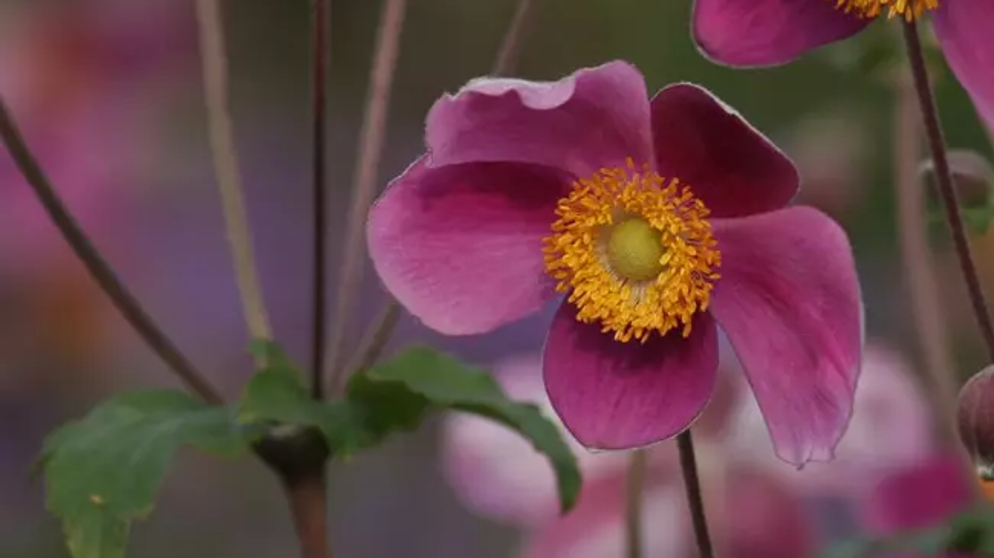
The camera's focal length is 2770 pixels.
The segment joining the flower stem at (395, 22) and the surface at (552, 161) has a length of 5.7 cm.
Weighing the flower stem at (395, 22) against the surface at (552, 161) for camera distance, the nearer is the surface at (552, 161).
Seen from the camera, the surface at (818, 317) lies at a depth of 29.9 cm.
Looking through the camera, the green leaf at (454, 392) is about 34.0 cm away.
In the real scene, the green leaf at (454, 392) and the surface at (818, 317) are separated by 6.0 cm, point to point.
The camera is separated from the surface at (514, 130) by 30.7 cm.
Along the camera's viewing axis, the surface at (799, 363) is 30.0 cm out.
